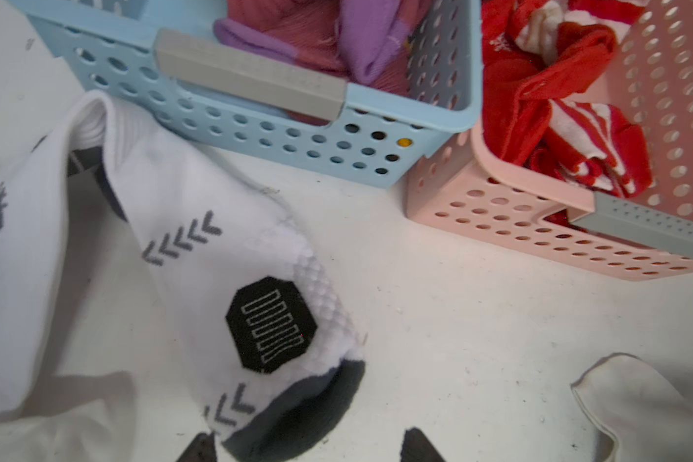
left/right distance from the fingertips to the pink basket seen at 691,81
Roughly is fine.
right 29 centimetres
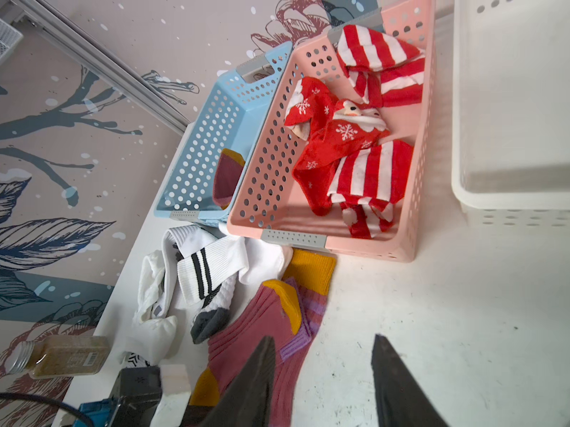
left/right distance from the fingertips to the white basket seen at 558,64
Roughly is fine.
right 24 centimetres
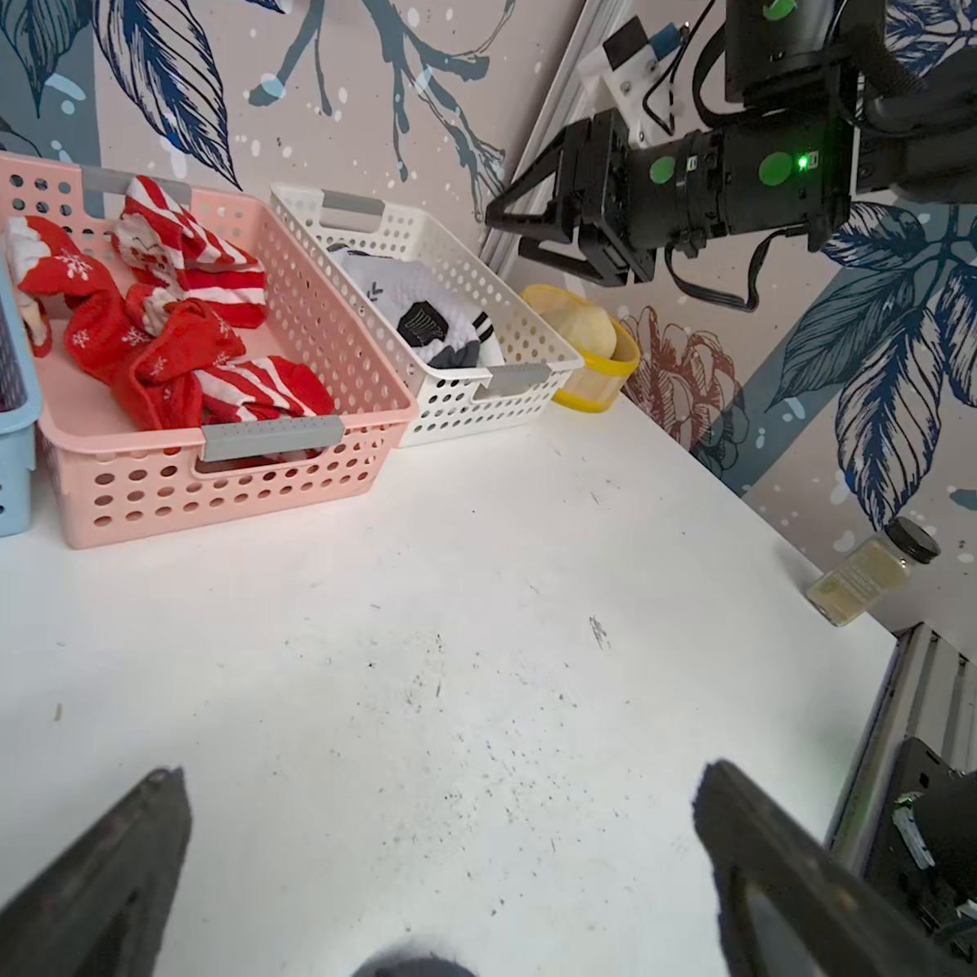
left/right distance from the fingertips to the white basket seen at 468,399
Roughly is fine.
right 3 centimetres
